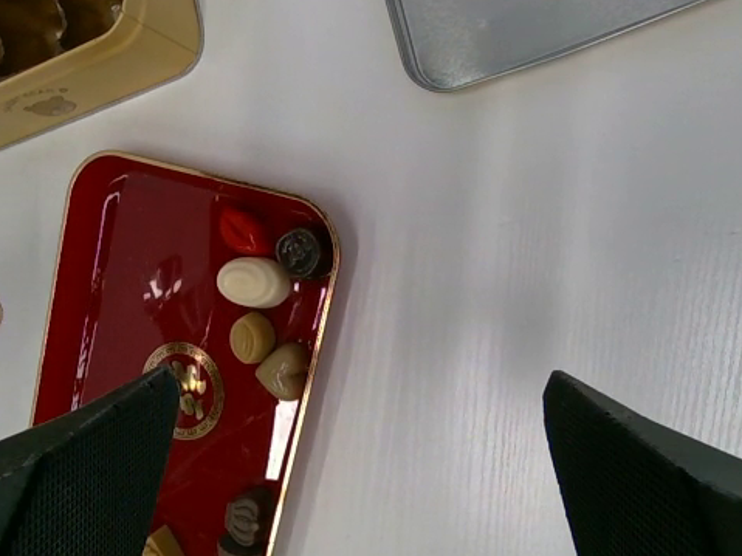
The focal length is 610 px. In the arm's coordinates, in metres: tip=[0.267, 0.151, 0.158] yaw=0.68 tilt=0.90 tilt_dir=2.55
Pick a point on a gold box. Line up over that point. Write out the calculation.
Gold box: pixel (152, 44)
Where the gripper would land: (472, 341)
Gap right in the image ≈ -0.146 m
Gap up in the image ≈ 0.140 m
Image right, in the arm's axes = (cos(yaw), sin(yaw)) = (cos(0.68), sin(0.68)) = (0.778, 0.629)
Image up, in the arm's axes = (-sin(yaw), cos(yaw)) = (-0.629, 0.778)
Move = gap right * image right + gap up * image up = -0.146 * (0.778, 0.629) + 0.140 * (-0.629, 0.778) = (-0.202, 0.017) m
New position = tip + move = (0.267, 0.151) + (-0.202, 0.017) = (0.065, 0.168) m
Length of the move = sqrt((-0.202)^2 + 0.017^2) = 0.203 m
Lined up already (within 0.02 m)? 0.203 >= 0.02, so no
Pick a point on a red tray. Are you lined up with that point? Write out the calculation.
Red tray: pixel (138, 304)
Where the gripper would land: (472, 341)
Gap right in the image ≈ -0.189 m
Gap up in the image ≈ 0.015 m
Image right, in the arm's axes = (cos(yaw), sin(yaw)) = (cos(0.68), sin(0.68)) = (0.778, 0.629)
Image up, in the arm's axes = (-sin(yaw), cos(yaw)) = (-0.629, 0.778)
Move = gap right * image right + gap up * image up = -0.189 * (0.778, 0.629) + 0.015 * (-0.629, 0.778) = (-0.156, -0.107) m
New position = tip + move = (0.267, 0.151) + (-0.156, -0.107) = (0.111, 0.044) m
Length of the move = sqrt((-0.156)^2 + (-0.107)^2) = 0.189 m
Lined up (within 0.02 m)? 0.189 >= 0.02, so no
